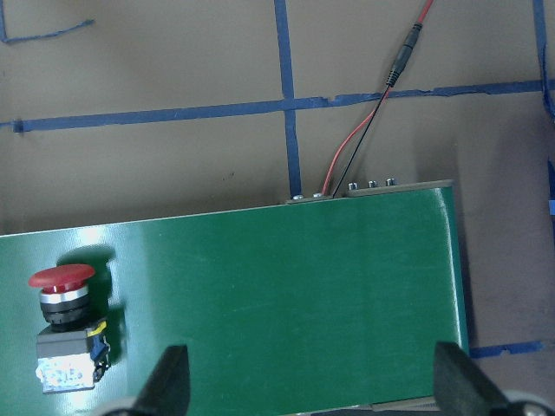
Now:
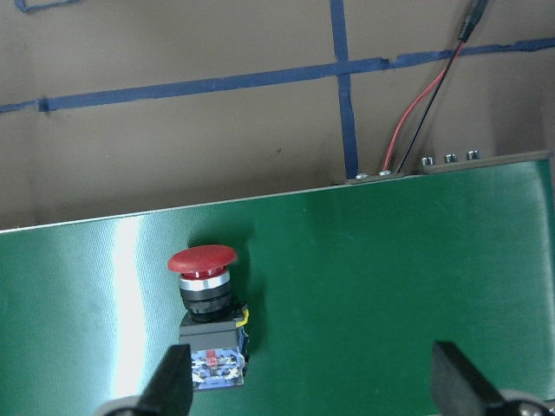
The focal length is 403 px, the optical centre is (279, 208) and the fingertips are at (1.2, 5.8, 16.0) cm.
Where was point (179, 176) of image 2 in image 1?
[141, 194]
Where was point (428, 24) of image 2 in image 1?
[362, 71]
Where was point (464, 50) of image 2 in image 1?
[391, 94]
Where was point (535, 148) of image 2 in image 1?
[446, 178]
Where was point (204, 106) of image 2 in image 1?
[166, 132]
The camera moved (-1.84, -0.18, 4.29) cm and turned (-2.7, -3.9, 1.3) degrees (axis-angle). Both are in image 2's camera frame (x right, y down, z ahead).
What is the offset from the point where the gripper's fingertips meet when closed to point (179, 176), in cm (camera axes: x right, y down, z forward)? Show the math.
In image 1: (141, 194)
Lens distortion: small
Without the rotation = (141, 194) rotated by (2.7, 3.9, -1.3) degrees = (170, 178)
Parallax in x = 170 − 179 = -9 px, too small to triangulate
Depth ≈ 31.7 cm
Right of the camera = (x − centre x) × depth / focal length = (179 − 279) × 31.7 / 403 = -7.9 cm
Down from the camera = (y − centre y) × depth / focal length = (176 − 208) × 31.7 / 403 = -2.5 cm
From the fingertips = (right, down, depth) − fingertips = (-7.9, -2.5, 31.7) − (1.2, 5.8, 16.0) = (-9.1, -8.3, 15.7) cm
Between the fingers? no
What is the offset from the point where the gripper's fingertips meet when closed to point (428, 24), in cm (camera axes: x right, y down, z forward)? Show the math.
In image 1: (362, 71)
Lens distortion: small
Without the rotation = (362, 71) rotated by (2.7, 3.9, -1.3) degrees = (389, 45)
Parallax in x = 389 − 428 = -39 px
Pixels from centre = 389 − 279 = 110 px
Depth = (focal length × move right − pixels from centre × move ahead) / parallax = (403 × (-1.84) − 110 × 4.29) / (-39) = (-741.52 − 471.9) / (-39) = -1213.42 / (-39) = 31.1 cm
Right of the camera = (x − centre x) × depth / focal length = (428 − 279) × 31.1 / 403 = 11.5 cm
Down from the camera = (y − centre y) × depth / focal length = (24 − 208) × 31.1 / 403 = -14.2 cm
From the fingertips = (right, down, depth) − fingertips = (11.5, -14.2, 31.1) − (1.2, 5.8, 16.0) = (10.3, -20.0, 15.1) cm
Between the fingers? no
